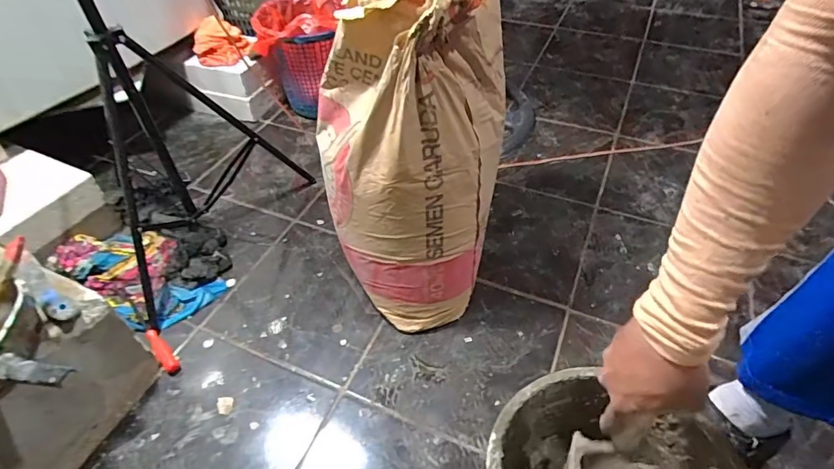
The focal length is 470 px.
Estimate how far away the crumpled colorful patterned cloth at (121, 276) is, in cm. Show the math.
Edges: (46, 264), (233, 283)
Actual span ≈ 36.7 cm
Span in pixels = √((233 - 46)² + (283 - 264)²) = 188 px
Distance from the camera = focal length · actual span / span in pixels = 470 · 36.7 / 188 = 91.8 cm
